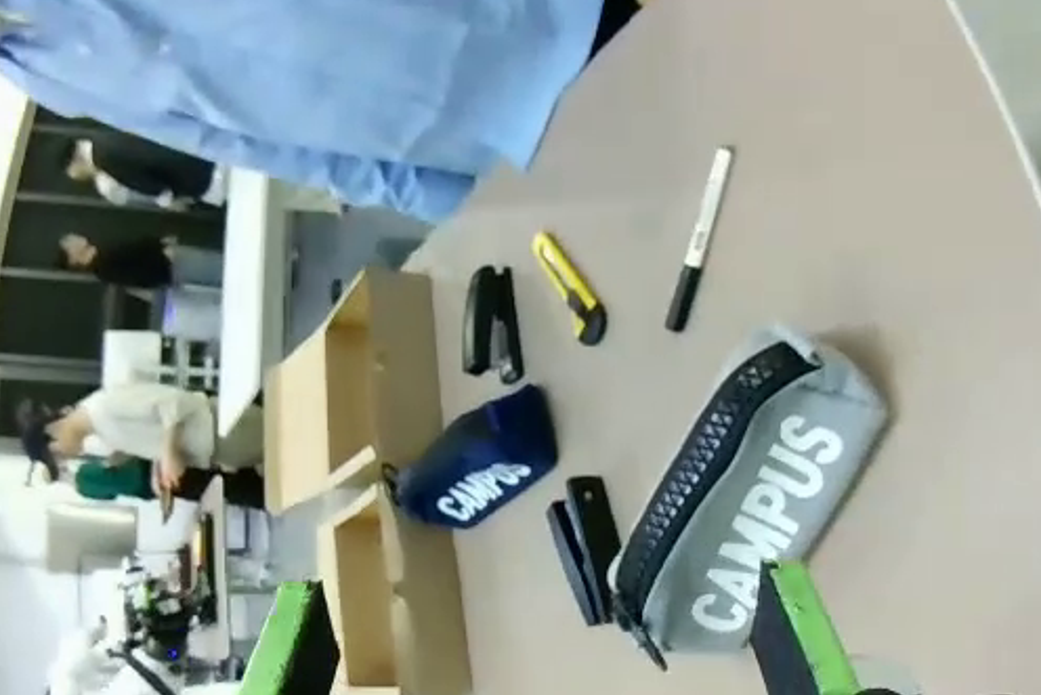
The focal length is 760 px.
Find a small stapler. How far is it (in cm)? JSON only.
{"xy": [492, 347], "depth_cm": 76.8}
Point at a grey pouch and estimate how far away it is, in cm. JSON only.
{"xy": [777, 448], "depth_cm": 40.6}
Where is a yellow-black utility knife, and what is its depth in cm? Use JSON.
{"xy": [590, 316], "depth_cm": 63.4}
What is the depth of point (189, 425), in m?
2.86
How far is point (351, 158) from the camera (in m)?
0.83
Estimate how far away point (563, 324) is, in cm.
68.8
